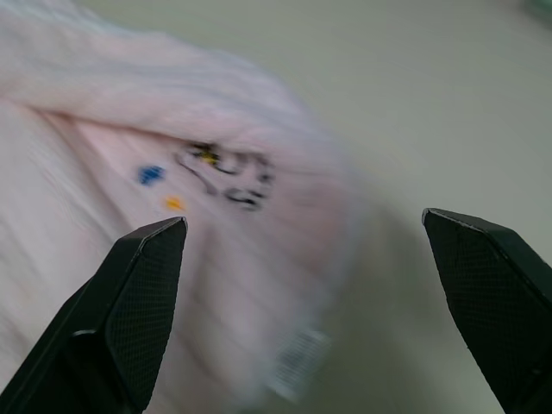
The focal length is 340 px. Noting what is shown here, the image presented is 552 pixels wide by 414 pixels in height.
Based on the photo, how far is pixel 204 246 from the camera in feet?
0.402

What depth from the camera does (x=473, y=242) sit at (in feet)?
0.253

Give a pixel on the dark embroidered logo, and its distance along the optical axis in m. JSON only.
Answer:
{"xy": [226, 172], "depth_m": 0.147}

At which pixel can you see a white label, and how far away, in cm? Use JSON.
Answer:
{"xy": [297, 357], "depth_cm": 10.6}

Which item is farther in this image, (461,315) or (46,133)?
(46,133)

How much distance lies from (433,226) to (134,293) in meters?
0.080

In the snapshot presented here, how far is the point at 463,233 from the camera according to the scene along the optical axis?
0.267ft

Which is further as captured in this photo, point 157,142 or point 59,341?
point 157,142

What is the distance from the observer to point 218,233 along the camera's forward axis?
0.419 feet

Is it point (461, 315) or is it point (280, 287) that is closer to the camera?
point (461, 315)

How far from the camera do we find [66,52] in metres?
0.163

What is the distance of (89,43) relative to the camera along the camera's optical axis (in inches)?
6.81

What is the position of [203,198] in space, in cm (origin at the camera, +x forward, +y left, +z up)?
(13.7, 2.7, 0.3)

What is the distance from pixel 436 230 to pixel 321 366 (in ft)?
0.176

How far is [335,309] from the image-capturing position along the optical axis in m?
0.115

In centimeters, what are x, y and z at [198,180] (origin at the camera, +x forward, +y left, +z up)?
(14.2, 3.0, 1.1)

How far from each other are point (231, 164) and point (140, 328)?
0.303ft

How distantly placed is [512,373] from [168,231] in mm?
80

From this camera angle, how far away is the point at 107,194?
0.126 meters
